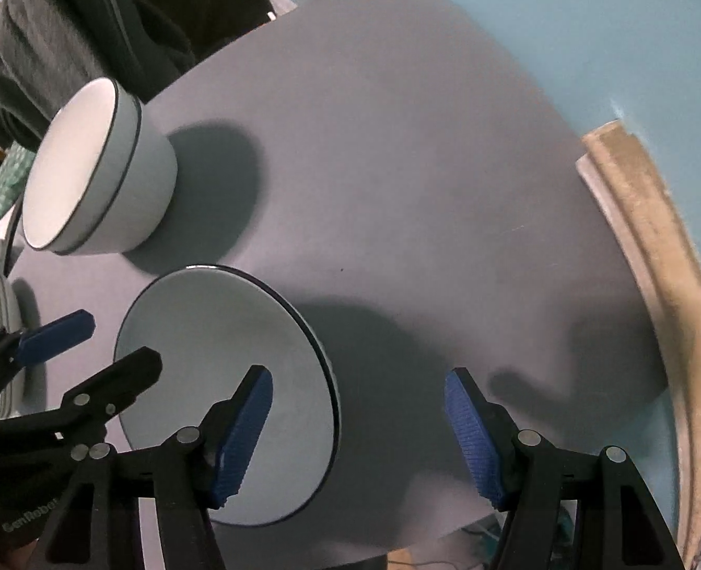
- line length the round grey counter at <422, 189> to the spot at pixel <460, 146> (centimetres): 3.6
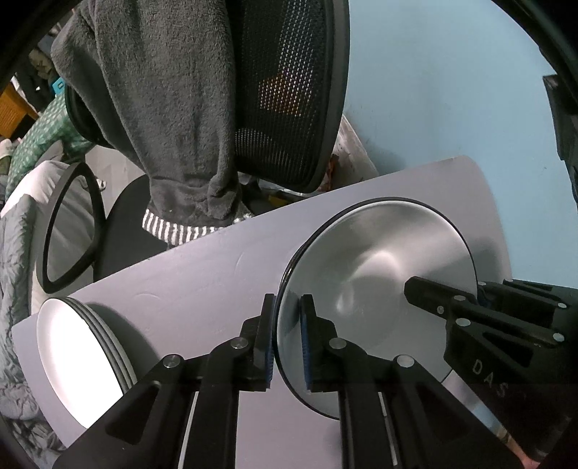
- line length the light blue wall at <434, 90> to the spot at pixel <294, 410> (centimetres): 46.3
